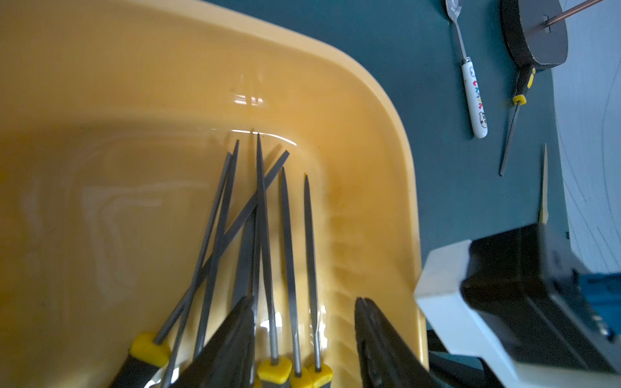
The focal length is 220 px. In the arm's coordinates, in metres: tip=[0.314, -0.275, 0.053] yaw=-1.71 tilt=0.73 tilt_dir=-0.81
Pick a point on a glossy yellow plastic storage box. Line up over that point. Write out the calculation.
Glossy yellow plastic storage box: at (136, 86)
Where the gripper would land: (275, 284)
Error right in the picture ≈ -0.068 m
Error up in the picture ≈ 0.087 m
Picture right, in the arm's axes = (cos(yaw), sin(yaw)) = (cos(-1.71), sin(-1.71)) = (-0.139, -0.990)
Picture up, in the arm's axes = (-sin(yaw), cos(yaw)) = (0.990, -0.139)
Move = error right × picture right + error up × picture up = -0.068 × (-0.139, -0.990) + 0.087 × (0.990, -0.139) = (0.096, 0.055) m
Target = tip + move = (0.314, -0.275) + (0.096, 0.055) = (0.410, -0.220) m
Distance to move = √(0.096² + 0.055²) = 0.111 m
Lined up to begin with (within 0.02 m)? 0.111 ≥ 0.02, so no
